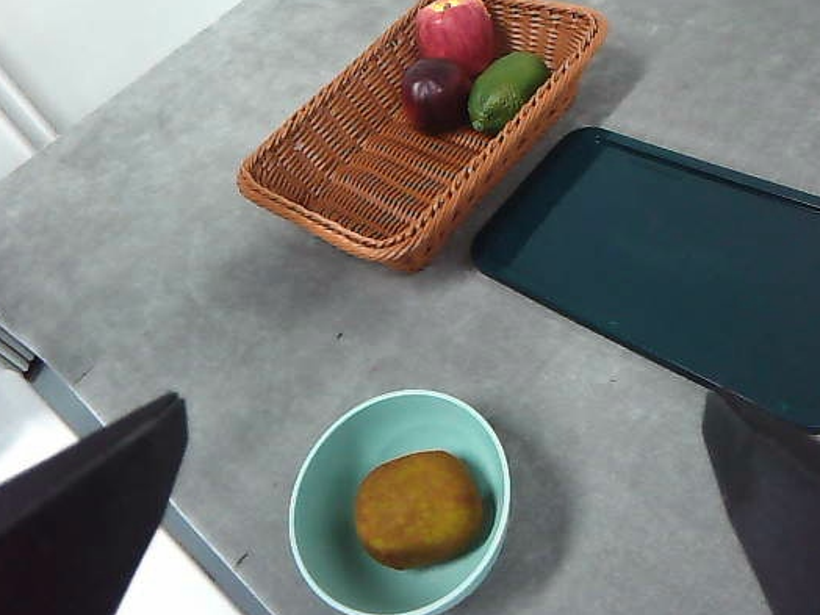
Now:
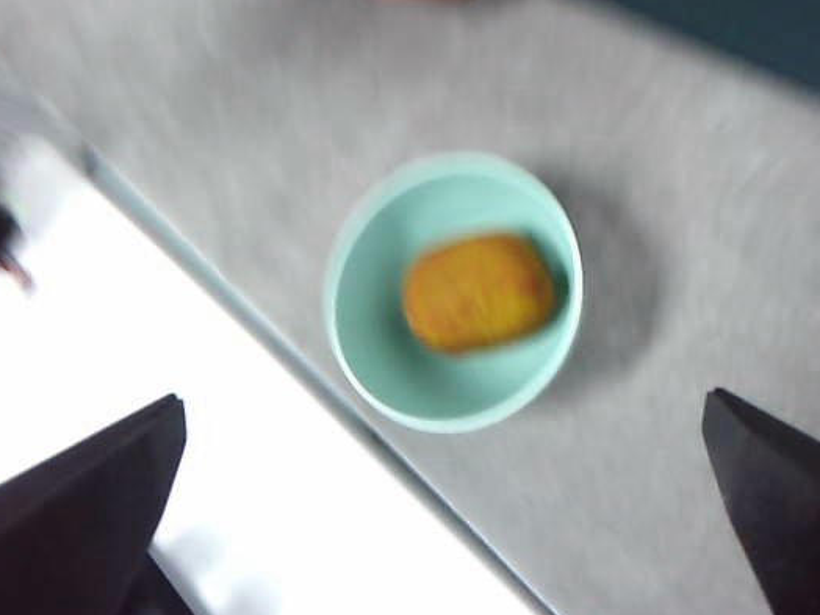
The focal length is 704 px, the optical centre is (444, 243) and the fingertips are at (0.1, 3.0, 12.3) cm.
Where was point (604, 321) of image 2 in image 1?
[522, 540]
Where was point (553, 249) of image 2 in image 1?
[485, 469]
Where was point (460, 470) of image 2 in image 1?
out of view
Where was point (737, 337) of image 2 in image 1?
[629, 556]
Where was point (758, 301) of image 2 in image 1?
[643, 526]
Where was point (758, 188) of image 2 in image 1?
[638, 434]
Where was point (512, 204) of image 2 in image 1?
[453, 430]
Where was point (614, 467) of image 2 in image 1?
out of view
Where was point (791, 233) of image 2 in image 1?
[664, 472]
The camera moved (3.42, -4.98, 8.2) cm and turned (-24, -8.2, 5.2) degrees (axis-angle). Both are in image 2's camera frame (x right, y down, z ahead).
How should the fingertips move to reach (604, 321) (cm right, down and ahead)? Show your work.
In image 1: (522, 540)
Lens distortion: small
Without the rotation = (522, 540) rotated by (24, 8.2, -5.2) degrees = (630, 220)
Disparity in y = 220 - 321 = -101 px
Pixels from centre = 220 - 243 = -23 px
Depth = (focal length * move down - pixels from centre * move ahead) / disparity = (704 * (-4.98) - (-23) * 8.2) / (-101) = (-3505.92 - (-188.6)) / (-101) = -3317.32 / (-101) = 32.8 cm
Right of the camera = (x - centre x) * depth / focal length = (604 - 444) * 32.8 / 704 = 7.5 cm
Down from the camera = (y - centre y) * depth / focal length = (321 - 243) * 32.8 / 704 = 3.6 cm
From the fingertips = (right, down, depth) - fingertips = (7.5, 3.6, 32.8) - (0.1, 3.0, 12.3) = (7.4, 0.6, 20.5) cm
Is that point where the fingertips would close? no
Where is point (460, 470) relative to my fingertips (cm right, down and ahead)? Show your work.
In image 1: out of view, so can't triangulate
Depth: about 33.6 cm
Right of the camera = (x - centre x) * depth / focal length = (460 - 444) * 33.6 / 704 = 0.8 cm
Down from the camera = (y - centre y) * depth / focal length = (470 - 243) * 33.6 / 704 = 10.8 cm
From the fingertips = (right, down, depth) - fingertips = (0.8, 10.8, 33.6) - (0.1, 3.0, 12.3) = (0.7, 7.8, 21.3) cm
Is that point where the fingertips would close? no
